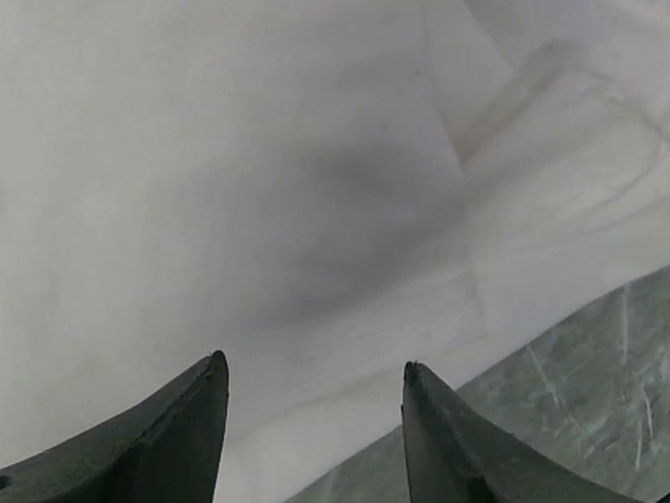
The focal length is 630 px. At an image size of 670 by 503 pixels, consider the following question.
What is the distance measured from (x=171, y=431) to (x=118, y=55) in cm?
12.2

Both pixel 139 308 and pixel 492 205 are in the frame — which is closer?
pixel 139 308

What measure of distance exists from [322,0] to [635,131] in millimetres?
121

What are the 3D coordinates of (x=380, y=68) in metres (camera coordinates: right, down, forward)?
(0.015, -0.057, 0.204)

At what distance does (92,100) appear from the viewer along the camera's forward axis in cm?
18.2

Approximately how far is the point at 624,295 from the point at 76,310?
203mm

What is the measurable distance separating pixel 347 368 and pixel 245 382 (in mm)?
36

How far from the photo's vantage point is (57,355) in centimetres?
19.2

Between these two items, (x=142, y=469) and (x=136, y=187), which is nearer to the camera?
(x=142, y=469)

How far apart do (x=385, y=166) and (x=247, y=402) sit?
9.2cm

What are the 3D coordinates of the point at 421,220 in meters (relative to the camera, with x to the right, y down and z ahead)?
(0.030, -0.010, 0.218)

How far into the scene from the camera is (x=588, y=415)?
0.257 metres

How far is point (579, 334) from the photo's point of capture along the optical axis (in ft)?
0.809

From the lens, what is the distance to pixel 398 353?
0.226m

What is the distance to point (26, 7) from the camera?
0.173m

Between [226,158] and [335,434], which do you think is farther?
[335,434]

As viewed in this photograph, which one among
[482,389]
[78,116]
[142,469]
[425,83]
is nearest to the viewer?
[142,469]

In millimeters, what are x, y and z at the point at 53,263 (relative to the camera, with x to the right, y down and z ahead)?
(-83, 4, 186)

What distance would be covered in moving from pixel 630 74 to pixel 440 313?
0.107 metres

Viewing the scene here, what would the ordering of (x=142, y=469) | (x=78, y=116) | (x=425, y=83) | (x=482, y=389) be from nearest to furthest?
(x=142, y=469) → (x=78, y=116) → (x=425, y=83) → (x=482, y=389)

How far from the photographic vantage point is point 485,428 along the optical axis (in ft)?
0.332

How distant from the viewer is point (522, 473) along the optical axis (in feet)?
0.267

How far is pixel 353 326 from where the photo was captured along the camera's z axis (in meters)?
0.219
